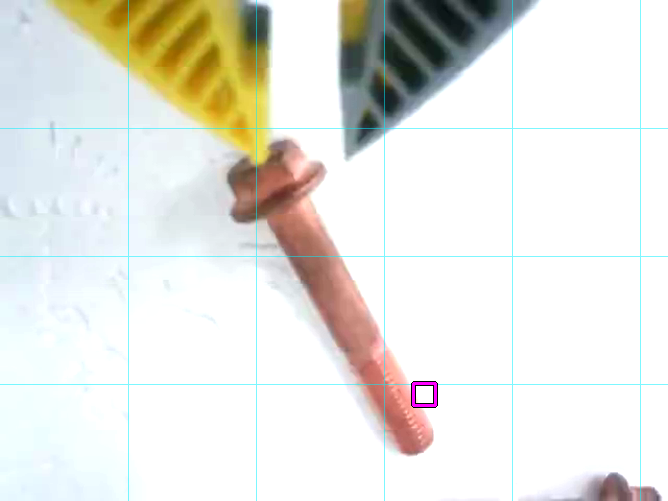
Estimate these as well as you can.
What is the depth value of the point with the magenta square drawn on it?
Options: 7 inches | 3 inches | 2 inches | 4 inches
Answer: 7 inches
